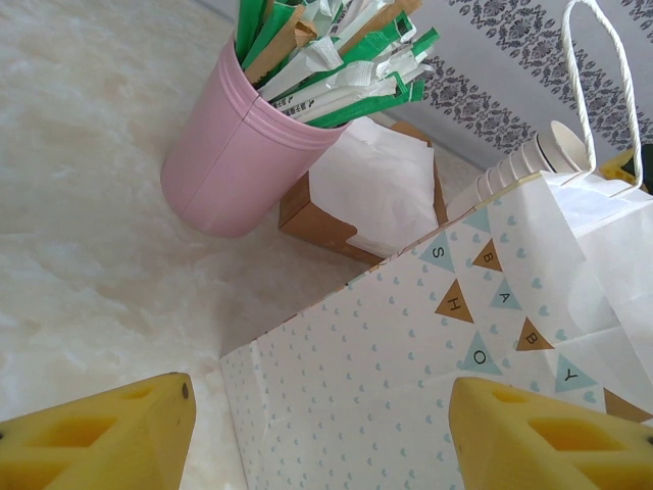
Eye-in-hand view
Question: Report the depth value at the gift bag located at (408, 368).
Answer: roughly 179 mm

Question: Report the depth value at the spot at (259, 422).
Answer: roughly 275 mm

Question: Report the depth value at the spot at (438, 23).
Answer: roughly 572 mm

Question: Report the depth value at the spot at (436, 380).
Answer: roughly 168 mm

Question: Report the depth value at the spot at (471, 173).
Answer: roughly 752 mm

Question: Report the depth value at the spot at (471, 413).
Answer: roughly 82 mm

